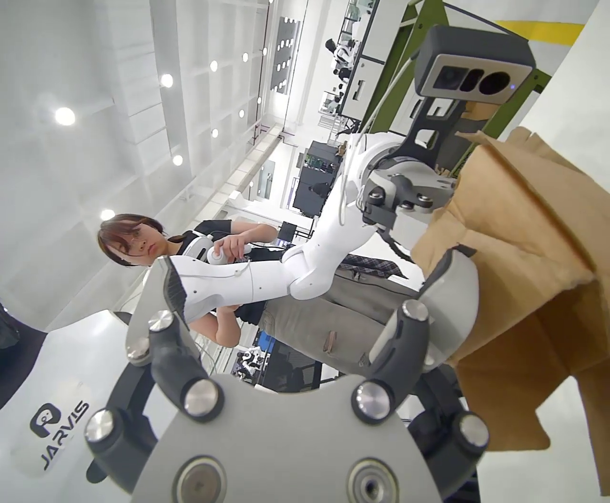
1. Tell which is farther away: the spot at pixel (139, 10) or the carton @ (524, 224). Tell me briefly.
The spot at pixel (139, 10) is the more distant one.
2. I want to know how far the spot at pixel (511, 38) is from the camera. I need it in inches. Tell me briefly.
4.7 inches, roughly.
3. If I'm looking through this camera, how far away is the spot at pixel (219, 291)? I need it in inches. Tell me briefly.
About 17.7 inches.
4. I'd like the distance from the camera to the spot at pixel (234, 446). I need it in inches. Tell me briefly.
1.9 inches.
5. How much further from the lens than the spot at pixel (349, 287) is the spot at pixel (154, 44)? I need it in inches. Tell me briefly.
Approximately 97.2 inches.
6. If you measured straight from the spot at pixel (154, 44) to the carton @ (524, 224) with a ruler, what would you get? I need it in inches. Tell me briefly.
194.1 inches
